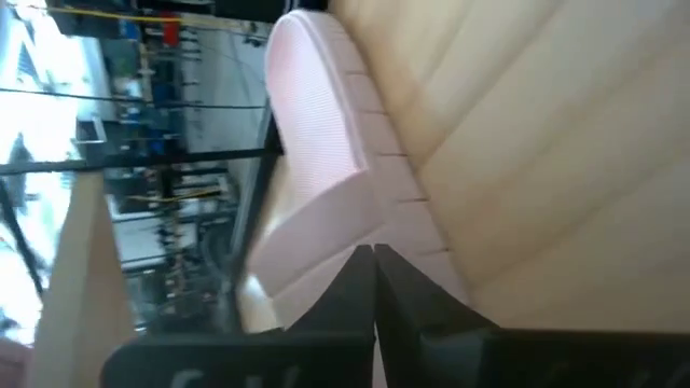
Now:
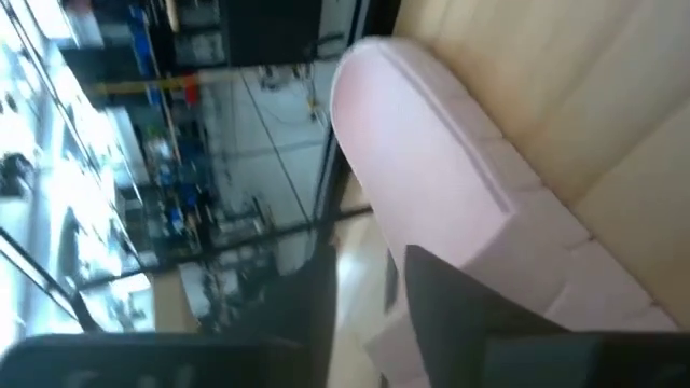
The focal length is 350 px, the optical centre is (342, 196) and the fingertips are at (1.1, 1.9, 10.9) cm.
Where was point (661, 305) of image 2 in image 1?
[451, 251]
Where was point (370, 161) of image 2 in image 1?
[289, 118]
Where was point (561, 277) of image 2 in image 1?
[380, 220]
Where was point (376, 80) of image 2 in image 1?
[299, 48]
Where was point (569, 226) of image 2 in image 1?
[406, 187]
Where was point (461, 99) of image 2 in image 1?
[358, 77]
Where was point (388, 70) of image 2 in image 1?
[307, 41]
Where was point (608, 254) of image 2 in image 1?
[428, 212]
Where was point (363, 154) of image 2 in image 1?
[286, 112]
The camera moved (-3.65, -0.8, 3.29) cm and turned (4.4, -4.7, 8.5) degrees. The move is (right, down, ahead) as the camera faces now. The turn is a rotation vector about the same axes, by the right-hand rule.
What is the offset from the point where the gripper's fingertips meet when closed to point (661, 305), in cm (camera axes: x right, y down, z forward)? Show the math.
In image 1: (451, 251)
Lens distortion: small
With the camera's turn undone = (451, 251) rotated by (-4.4, 4.7, -8.5) degrees = (494, 261)
Disparity in x = 494 - 661 = -167 px
Pixels from centre = 494 - 342 = 152 px
Depth = (focal length * move right - pixels from centre * move ahead) / disparity = (350 * (-3.65) - 152 * 3.29) / (-167) = (-1277.5 - 500.08) / (-167) = -1777.58 / (-167) = 10.6 cm
Right of the camera ≈ 9.8 cm
Down from the camera ≈ 3.4 cm
Offset = (right, down, depth) - fingertips = (9.8, 3.4, 10.6) - (1.1, 1.9, 10.9) = (8.7, 1.5, -0.3) cm
Between the fingers? no
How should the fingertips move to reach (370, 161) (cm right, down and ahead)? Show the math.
In image 1: (289, 118)
Lens distortion: small
With the camera's turn undone = (289, 118) rotated by (-4.4, 4.7, -8.5) degrees = (310, 153)
Disparity in x = 310 - 370 = -60 px
Pixels from centre = 310 - 342 = -32 px
Depth = (focal length * move right - pixels from centre * move ahead) / disparity = (350 * (-3.65) - (-32) * 3.29) / (-60) = (-1277.5 - (-105.28)) / (-60) = -1172.22 / (-60) = 19.5 cm
Right of the camera = (x - centre x) * depth / focal length = (370 - 342) * 19.5 / 350 = 1.6 cm
Down from the camera = (y - centre y) * depth / focal length = (161 - 196) * 19.5 / 350 = -1.9 cm
Offset = (right, down, depth) - fingertips = (1.6, -1.9, 19.5) - (1.1, 1.9, 10.9) = (0.5, -3.8, 8.6) cm
Between the fingers? no
